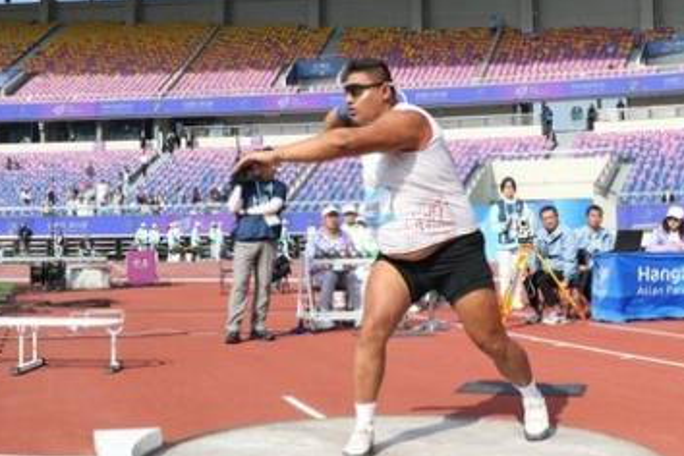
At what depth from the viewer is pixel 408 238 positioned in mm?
5241

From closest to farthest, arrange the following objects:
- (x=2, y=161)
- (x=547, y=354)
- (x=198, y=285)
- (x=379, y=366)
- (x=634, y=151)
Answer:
(x=379, y=366)
(x=547, y=354)
(x=198, y=285)
(x=634, y=151)
(x=2, y=161)

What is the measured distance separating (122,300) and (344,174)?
2175 centimetres

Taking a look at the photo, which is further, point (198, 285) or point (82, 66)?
point (82, 66)

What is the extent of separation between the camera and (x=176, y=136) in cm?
4607

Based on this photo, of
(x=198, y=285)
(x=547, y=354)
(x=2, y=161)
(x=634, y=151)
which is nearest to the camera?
(x=547, y=354)

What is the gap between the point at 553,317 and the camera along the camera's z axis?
43.1 ft

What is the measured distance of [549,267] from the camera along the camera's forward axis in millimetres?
13257

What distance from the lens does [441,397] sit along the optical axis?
7.18 m

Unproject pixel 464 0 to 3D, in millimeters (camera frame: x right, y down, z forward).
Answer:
(6035, -11198, 49766)

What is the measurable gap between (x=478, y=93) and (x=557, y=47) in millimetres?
5264

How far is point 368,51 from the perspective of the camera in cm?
4811

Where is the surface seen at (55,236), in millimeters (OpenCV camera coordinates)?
(-9762, 300, 33927)

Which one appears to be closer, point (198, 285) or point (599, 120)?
point (198, 285)

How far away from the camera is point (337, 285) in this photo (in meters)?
12.8

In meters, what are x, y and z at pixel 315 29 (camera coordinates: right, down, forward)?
(-1.31, -9.95, 50.38)

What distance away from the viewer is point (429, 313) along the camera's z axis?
40.2ft

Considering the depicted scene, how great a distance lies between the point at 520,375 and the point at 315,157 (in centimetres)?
180

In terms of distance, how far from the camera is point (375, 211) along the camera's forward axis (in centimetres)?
532

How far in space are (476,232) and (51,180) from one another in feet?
129

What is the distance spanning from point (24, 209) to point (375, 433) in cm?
3617

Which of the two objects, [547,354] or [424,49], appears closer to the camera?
[547,354]

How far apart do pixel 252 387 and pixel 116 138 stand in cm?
4257
